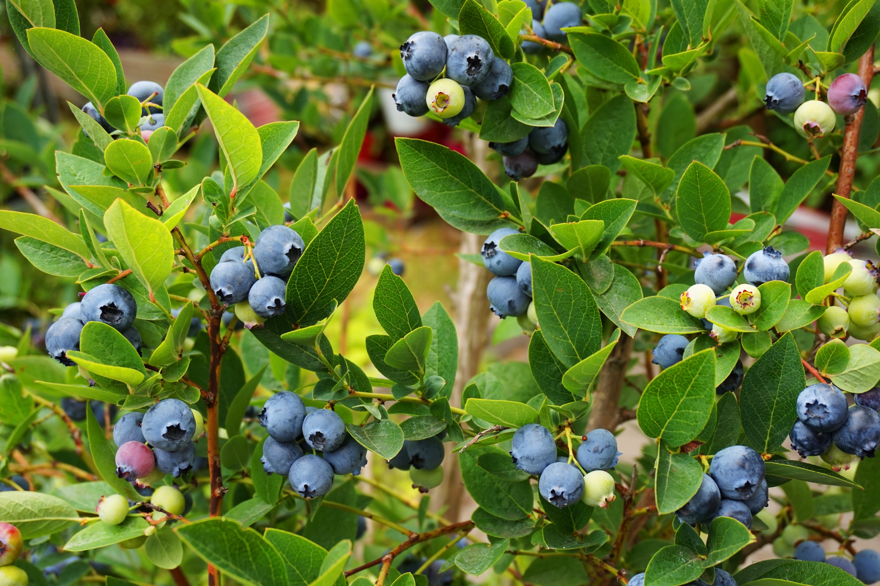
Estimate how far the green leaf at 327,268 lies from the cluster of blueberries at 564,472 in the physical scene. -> 10.0 cm
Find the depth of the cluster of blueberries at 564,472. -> 29.2 cm
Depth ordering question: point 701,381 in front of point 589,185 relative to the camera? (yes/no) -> Yes
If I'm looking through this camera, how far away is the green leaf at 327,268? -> 30.2 cm
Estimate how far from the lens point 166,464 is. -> 32.1 cm
